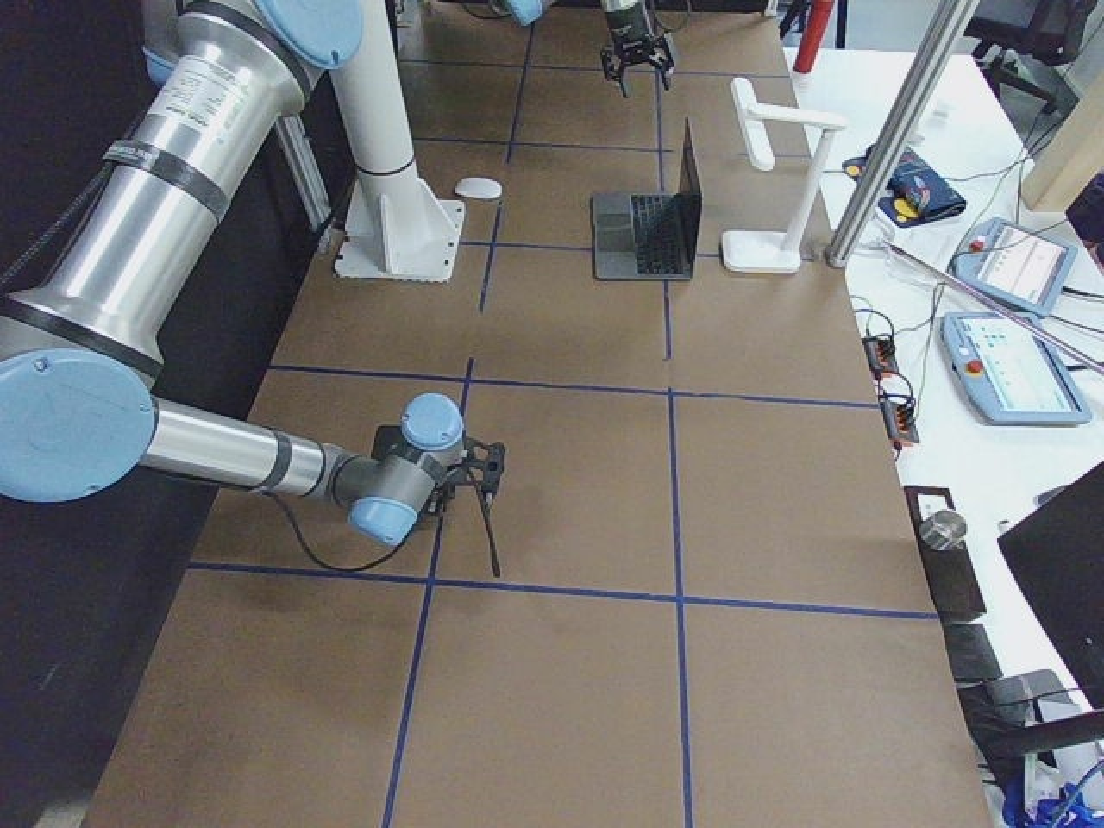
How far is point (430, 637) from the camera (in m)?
0.975
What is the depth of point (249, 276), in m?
1.363
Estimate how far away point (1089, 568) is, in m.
0.848
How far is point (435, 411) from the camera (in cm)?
81.1
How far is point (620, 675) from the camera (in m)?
0.942
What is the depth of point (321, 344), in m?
1.305
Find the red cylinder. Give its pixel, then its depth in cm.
(815, 28), 201.0 cm
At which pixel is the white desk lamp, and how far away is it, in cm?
(780, 250), 144.0 cm
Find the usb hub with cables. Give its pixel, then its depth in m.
(880, 347), 1.390 m
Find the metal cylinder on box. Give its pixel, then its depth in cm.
(944, 530), 108.0 cm
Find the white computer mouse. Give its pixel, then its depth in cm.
(468, 187), 157.9 cm
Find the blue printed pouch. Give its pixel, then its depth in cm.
(915, 190), 171.9 cm
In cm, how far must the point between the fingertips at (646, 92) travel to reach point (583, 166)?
36.6
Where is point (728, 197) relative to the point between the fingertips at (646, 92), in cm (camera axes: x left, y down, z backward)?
-24.8, 12.4, -28.0
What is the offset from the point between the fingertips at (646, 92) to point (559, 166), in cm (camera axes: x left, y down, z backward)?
17.2, 1.9, -35.5
